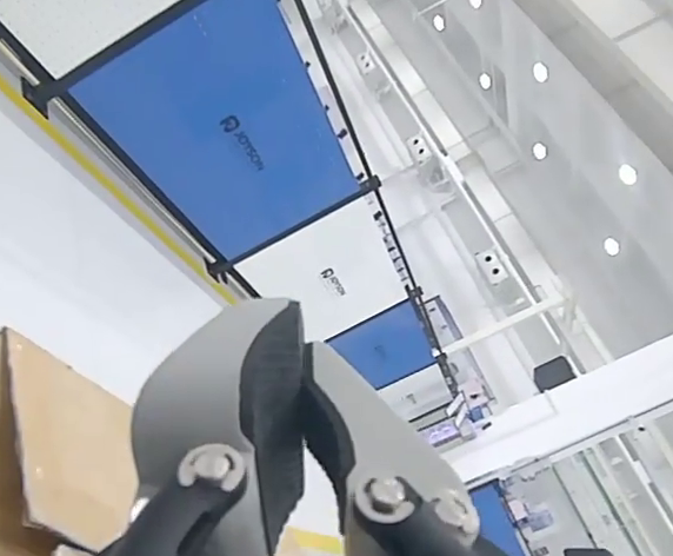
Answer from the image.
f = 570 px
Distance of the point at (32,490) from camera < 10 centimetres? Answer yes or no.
No.
